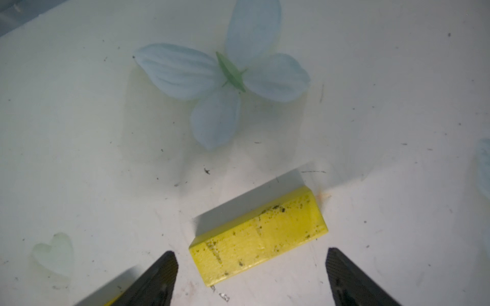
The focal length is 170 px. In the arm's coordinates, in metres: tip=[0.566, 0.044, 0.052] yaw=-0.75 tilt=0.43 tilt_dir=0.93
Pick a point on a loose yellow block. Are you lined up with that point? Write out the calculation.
Loose yellow block: at (258, 237)
Spot straight below the gripper: (249, 237)
Error right in the image ≈ 0.006 m
Error up in the image ≈ 0.000 m
Image right, in the arm's axes = (cos(yaw), sin(yaw)) = (cos(-0.75), sin(-0.75)) = (0.732, -0.682)
Image up, in the arm's axes = (-sin(yaw), cos(yaw)) = (0.682, 0.732)
Move = error right · image right + error up · image up = 0.006 · (0.732, -0.682) + 0.000 · (0.682, 0.732) = (0.004, -0.004) m
Target = tip + move = (0.566, 0.044) + (0.004, -0.004) = (0.570, 0.040) m
Length of the move = √(0.004² + (-0.004)²) = 0.006 m
Lined up (within 0.02 m)? 0.006 < 0.02, so yes
